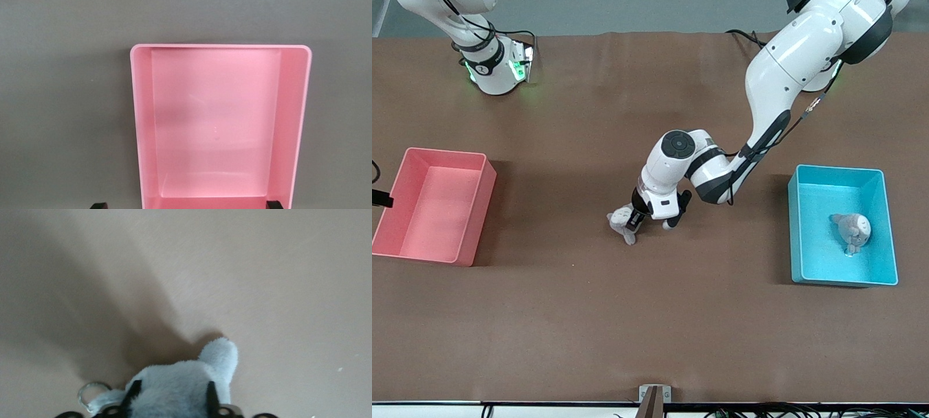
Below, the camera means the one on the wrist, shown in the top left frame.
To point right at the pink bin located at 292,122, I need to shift 0.148 meters right and 0.011 meters up.
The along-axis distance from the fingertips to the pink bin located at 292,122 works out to 0.249 meters.
